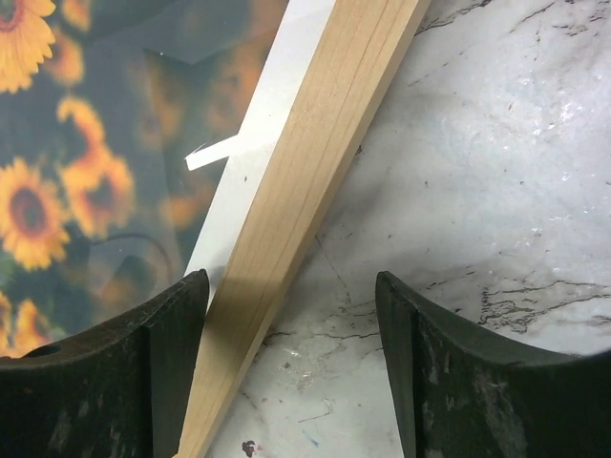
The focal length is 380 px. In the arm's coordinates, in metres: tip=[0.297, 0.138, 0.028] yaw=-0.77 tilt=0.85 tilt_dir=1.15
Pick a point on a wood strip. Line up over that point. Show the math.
Wood strip: at (368, 33)
Spot straight below the gripper: (293, 280)
Error right in the image ≈ 0.032 m
Error up in the image ≈ 0.086 m
Image right, in the arm's axes = (cos(yaw), sin(yaw)) = (cos(-0.77), sin(-0.77)) = (0.718, -0.696)
Image up, in the arm's axes = (-sin(yaw), cos(yaw)) = (0.696, 0.718)
Move = error right · image right + error up · image up = 0.032 · (0.718, -0.696) + 0.086 · (0.696, 0.718) = (0.083, 0.039) m
Target = tip + move = (0.297, 0.138) + (0.083, 0.039) = (0.380, 0.177) m
Length of the move = √(0.083² + 0.039²) = 0.092 m
Already lined up (within 0.02 m)? 0.092 ≥ 0.02, so no
